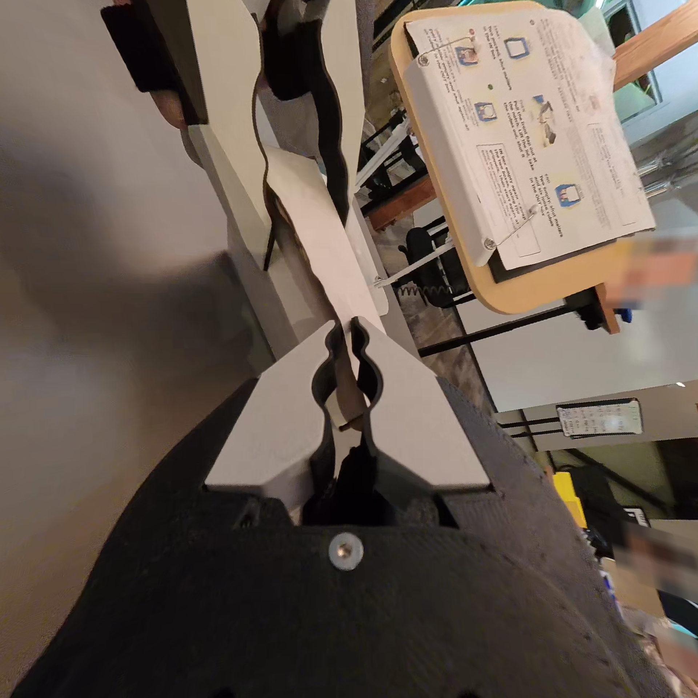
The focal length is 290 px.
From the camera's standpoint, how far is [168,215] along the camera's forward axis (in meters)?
0.21

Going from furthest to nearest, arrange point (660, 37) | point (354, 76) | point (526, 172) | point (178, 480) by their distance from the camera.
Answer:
point (660, 37)
point (526, 172)
point (354, 76)
point (178, 480)

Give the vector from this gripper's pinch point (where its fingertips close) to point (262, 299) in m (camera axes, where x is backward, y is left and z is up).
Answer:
(-0.046, 0.059, 0.019)

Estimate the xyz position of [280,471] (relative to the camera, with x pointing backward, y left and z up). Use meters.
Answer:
(-0.066, 0.015, -0.028)

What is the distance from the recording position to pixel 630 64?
1.73 metres

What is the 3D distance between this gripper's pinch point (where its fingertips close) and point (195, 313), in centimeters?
12.4

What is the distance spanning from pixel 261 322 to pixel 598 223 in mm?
393

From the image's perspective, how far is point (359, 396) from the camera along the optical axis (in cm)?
14.4

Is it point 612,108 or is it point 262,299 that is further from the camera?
point 612,108

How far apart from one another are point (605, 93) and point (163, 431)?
2.136 feet

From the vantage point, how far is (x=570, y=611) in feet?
0.14

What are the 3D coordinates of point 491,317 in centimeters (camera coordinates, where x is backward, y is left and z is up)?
(-406.9, -198.3, 43.2)

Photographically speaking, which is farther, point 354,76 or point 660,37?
point 660,37

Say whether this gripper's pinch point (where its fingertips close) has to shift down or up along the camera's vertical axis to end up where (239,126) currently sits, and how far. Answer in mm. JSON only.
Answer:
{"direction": "up", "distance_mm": 71}

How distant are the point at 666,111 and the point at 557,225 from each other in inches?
154.12

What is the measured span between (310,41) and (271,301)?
0.12 m

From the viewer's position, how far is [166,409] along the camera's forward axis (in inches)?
6.91

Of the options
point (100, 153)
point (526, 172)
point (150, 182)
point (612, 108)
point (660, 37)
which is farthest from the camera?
point (660, 37)

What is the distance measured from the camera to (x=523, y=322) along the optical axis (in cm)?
171.5

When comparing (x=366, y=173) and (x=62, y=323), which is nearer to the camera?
(x=62, y=323)

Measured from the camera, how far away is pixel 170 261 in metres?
0.20

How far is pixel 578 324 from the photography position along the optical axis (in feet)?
12.08

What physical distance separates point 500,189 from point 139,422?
0.38 metres

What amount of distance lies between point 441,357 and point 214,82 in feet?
10.84

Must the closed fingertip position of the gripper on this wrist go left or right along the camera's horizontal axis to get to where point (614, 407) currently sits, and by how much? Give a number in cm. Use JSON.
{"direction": "right", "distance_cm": 131.5}

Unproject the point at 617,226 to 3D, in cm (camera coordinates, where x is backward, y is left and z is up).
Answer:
(-34.3, -31.4, 14.4)

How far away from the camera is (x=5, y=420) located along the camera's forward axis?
124mm
